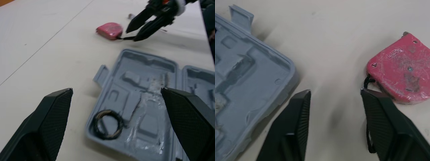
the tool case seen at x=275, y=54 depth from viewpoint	139 mm
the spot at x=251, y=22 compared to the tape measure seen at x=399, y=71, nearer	The tape measure seen at x=399, y=71
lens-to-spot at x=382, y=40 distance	160 mm
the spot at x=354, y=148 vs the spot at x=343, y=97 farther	The spot at x=343, y=97
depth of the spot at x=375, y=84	138 mm
